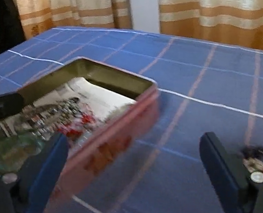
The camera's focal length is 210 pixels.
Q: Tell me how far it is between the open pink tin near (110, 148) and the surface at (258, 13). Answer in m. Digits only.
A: 0.674
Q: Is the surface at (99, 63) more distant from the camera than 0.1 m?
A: yep
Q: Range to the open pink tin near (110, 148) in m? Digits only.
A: 0.194
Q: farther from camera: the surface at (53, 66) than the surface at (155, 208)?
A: yep
